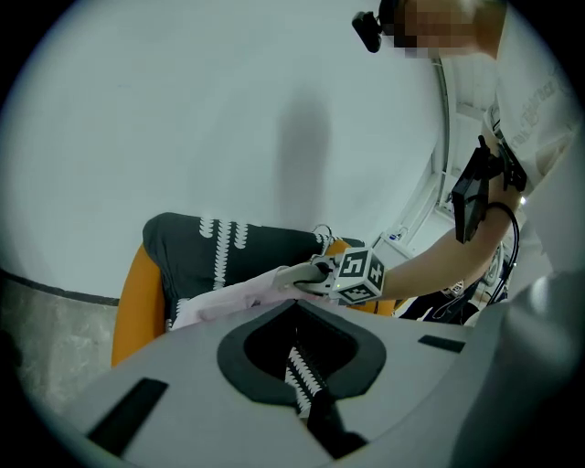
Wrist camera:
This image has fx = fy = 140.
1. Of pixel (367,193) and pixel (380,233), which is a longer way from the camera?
The farther one is pixel (380,233).
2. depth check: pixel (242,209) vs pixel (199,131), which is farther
Pixel (242,209), I'd say.
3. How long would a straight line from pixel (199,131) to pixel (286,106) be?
28.4 cm or so.
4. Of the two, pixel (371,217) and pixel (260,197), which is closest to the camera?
It looks like pixel (260,197) is nearer.
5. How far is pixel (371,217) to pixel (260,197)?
About 98.0 cm apart.
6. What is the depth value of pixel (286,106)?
I'd estimate 36.3 cm.
